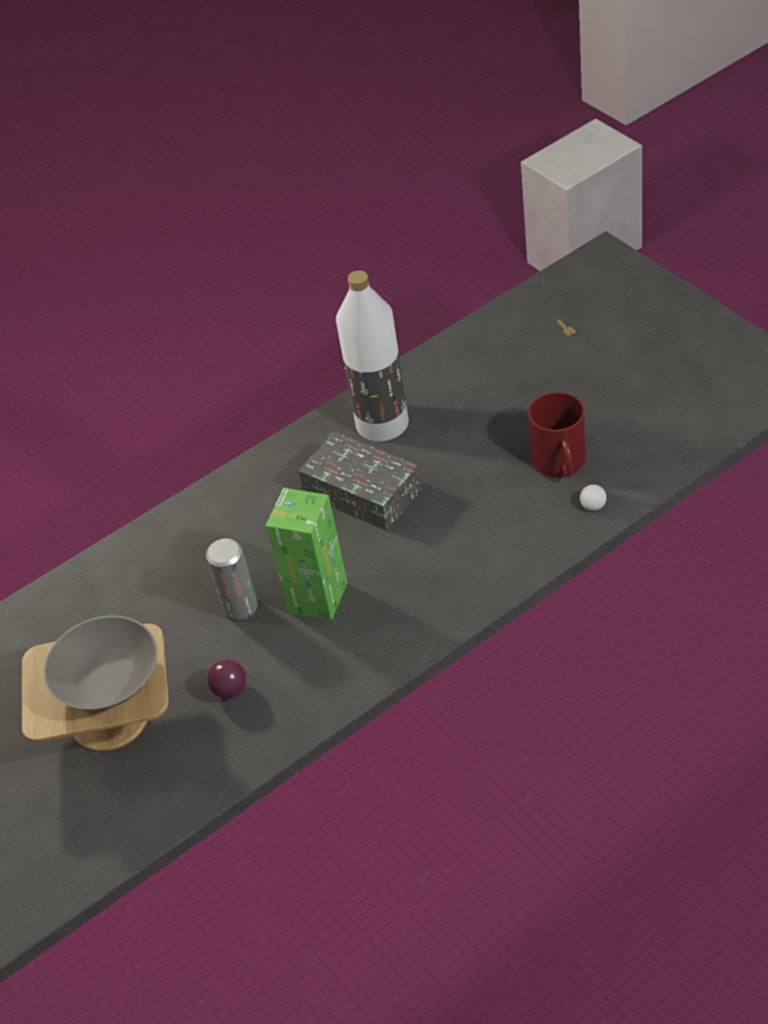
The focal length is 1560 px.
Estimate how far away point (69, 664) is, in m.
2.19
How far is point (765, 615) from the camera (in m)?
3.25
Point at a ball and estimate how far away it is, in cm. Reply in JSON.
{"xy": [593, 497], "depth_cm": 238.1}
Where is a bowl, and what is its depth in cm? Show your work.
Position in the image: (100, 662)
Edge pixels: (48, 689), (153, 637)
Size in pixels = √((153 - 48)² + (689 - 637)²) = 117 px
Physical size ≈ 15.9 cm
Distance = focal length · physical size / size in pixels = 1560 · 15.9 / 117 = 212.0 cm
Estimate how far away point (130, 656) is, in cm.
219.9
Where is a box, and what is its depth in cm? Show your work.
Position in the image: (361, 480)
Edge pixels: (309, 458), (411, 501)
Size in pixels = √((411 - 309)² + (501 - 458)²) = 111 px
Physical size ≈ 17.7 cm
Distance = focal length · physical size / size in pixels = 1560 · 17.7 / 111 = 248.8 cm
